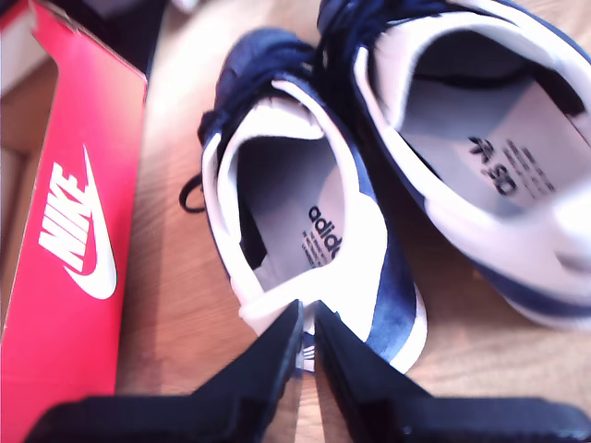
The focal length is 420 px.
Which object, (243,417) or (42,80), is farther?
(42,80)

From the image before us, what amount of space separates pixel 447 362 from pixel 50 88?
1.340 ft

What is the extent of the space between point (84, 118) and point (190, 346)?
19.3cm

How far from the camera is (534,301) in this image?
149 millimetres

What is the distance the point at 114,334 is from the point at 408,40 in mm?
266

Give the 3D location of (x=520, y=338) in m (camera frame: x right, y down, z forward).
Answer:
(0.099, 0.053, 0.191)

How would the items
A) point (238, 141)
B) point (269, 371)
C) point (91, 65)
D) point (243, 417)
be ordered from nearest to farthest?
1. point (243, 417)
2. point (269, 371)
3. point (238, 141)
4. point (91, 65)

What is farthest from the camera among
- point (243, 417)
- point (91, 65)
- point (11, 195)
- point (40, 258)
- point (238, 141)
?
point (11, 195)

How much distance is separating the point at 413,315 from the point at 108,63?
338mm

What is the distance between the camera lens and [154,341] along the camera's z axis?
11.82 inches

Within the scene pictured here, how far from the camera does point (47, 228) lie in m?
0.270

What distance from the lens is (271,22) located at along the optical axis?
14.84 inches

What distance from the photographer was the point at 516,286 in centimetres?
14.3

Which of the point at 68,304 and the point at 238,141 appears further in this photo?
the point at 68,304

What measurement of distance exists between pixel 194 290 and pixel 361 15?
20.7 cm

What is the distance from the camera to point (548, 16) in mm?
246

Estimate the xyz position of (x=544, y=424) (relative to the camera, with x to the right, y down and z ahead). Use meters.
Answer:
(0.030, 0.025, 0.053)

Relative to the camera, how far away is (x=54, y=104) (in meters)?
0.304

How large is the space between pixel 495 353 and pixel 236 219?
0.453ft

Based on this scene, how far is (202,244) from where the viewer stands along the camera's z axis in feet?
1.022

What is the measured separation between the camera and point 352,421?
7.7cm

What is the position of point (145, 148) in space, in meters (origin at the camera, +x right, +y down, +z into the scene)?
(-0.146, -0.069, 0.396)
